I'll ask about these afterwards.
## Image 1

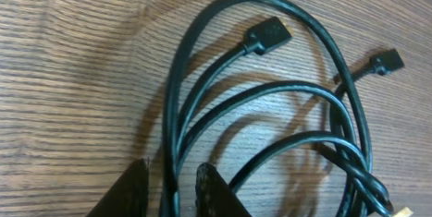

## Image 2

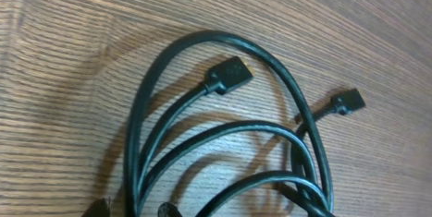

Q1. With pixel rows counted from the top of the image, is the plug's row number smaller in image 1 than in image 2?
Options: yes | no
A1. yes

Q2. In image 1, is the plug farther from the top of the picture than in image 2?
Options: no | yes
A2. no

